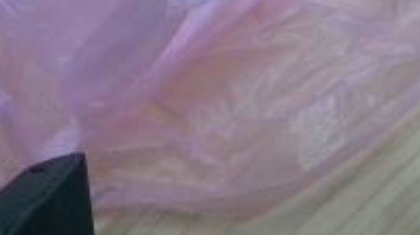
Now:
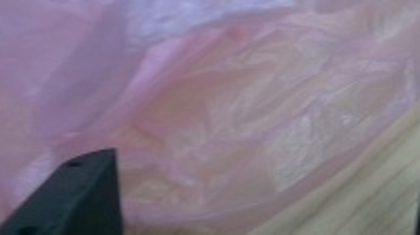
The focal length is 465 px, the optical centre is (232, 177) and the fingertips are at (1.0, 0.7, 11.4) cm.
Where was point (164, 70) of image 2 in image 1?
[189, 44]
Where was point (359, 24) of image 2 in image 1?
[383, 6]
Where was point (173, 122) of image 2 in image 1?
[195, 99]
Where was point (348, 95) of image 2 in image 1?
[373, 76]
